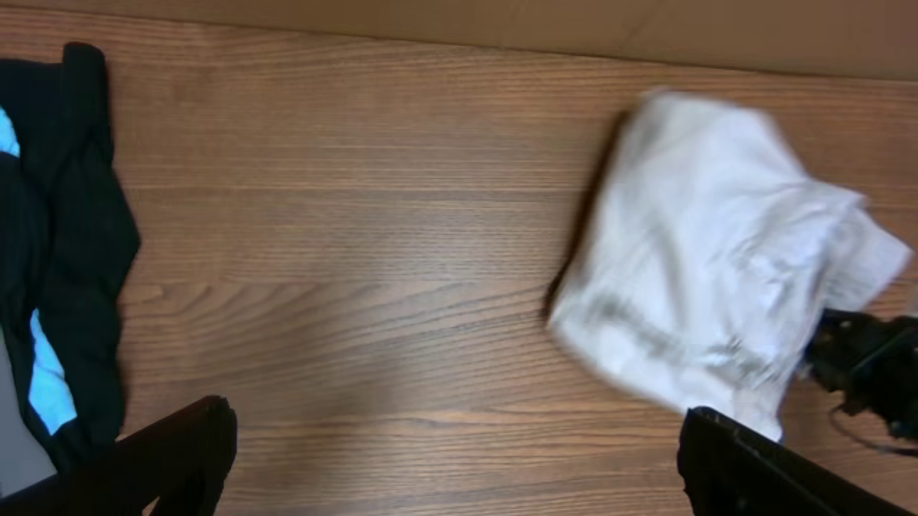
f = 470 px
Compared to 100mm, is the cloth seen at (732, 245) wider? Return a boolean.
true
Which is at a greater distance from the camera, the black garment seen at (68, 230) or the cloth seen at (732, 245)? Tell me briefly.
The cloth is further.
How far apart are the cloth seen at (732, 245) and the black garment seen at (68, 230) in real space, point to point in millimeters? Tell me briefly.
roughly 592mm
